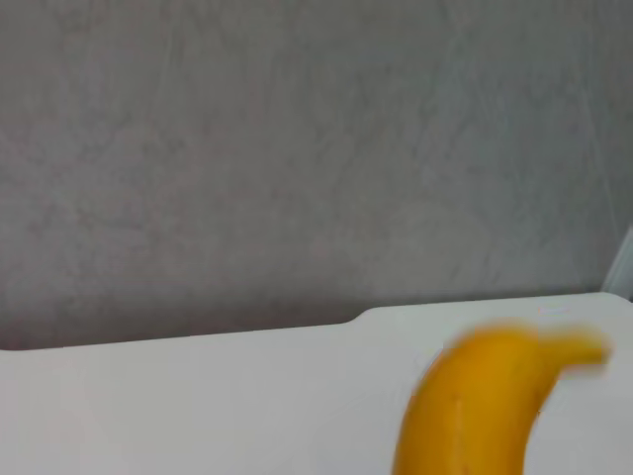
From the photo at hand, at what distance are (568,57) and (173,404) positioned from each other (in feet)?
1.578

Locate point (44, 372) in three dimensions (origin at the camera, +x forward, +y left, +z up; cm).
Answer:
(47.6, 20.8, -10.4)

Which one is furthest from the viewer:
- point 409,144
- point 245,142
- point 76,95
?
point 409,144

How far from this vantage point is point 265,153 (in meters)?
0.530

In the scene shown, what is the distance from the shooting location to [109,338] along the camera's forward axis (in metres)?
0.562

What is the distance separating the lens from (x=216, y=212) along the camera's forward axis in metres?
0.538

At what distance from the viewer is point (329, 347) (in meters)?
0.575

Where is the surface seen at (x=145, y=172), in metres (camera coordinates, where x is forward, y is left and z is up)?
(0.498, 0.135, 0.056)

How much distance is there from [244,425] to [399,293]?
0.261 meters

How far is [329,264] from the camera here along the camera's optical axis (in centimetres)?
61.3

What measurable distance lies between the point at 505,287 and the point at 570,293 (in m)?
0.110

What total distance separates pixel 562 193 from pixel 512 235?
0.070 m

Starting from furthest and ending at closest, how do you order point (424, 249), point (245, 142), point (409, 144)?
point (424, 249), point (409, 144), point (245, 142)

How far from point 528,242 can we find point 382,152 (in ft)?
0.778

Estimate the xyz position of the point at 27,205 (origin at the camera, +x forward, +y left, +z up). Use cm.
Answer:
(47.5, 22.1, 2.7)

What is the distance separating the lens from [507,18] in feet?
1.785

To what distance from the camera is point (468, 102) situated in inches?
22.52

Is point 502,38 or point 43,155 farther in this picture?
point 502,38

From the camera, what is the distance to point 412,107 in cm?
55.6

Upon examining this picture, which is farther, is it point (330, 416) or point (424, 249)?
point (424, 249)

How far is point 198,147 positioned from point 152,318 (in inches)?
6.77

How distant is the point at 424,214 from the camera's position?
62.0 cm

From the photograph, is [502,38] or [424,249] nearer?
[502,38]
